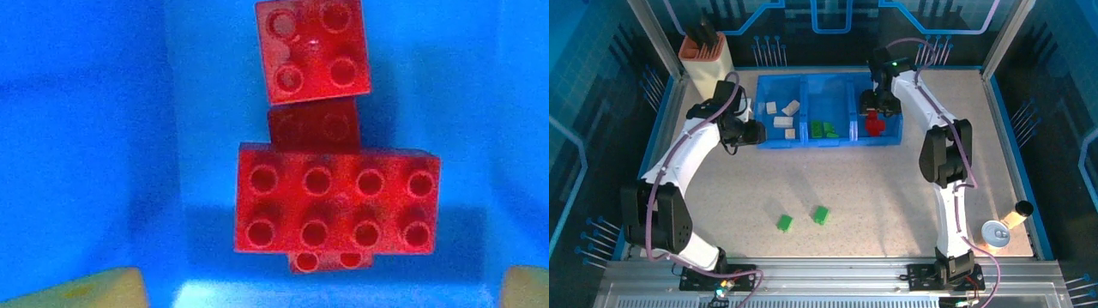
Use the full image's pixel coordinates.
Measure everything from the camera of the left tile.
Gripper pointing at the red bricks at 336,199 with under 4cm of offset from its axis?
Answer: Yes
Gripper pointing at the blue bin at 39,63 with under 3.1cm of offset from its axis?
Answer: No
fingertips to the red bricks at 336,199, forward component along the tool axis only (centimeters)? Answer in a sentence.
Answer: In the gripper's forward direction, the gap from the tips to the red bricks at 336,199 measures 5.1cm.
